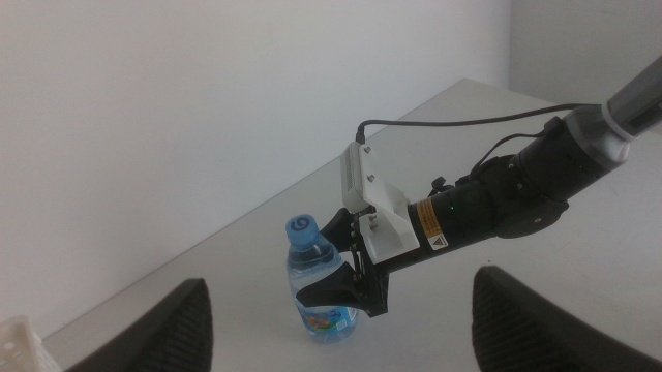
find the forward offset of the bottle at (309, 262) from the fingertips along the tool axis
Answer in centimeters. 30.1 cm
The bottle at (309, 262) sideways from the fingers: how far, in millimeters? left 25 mm
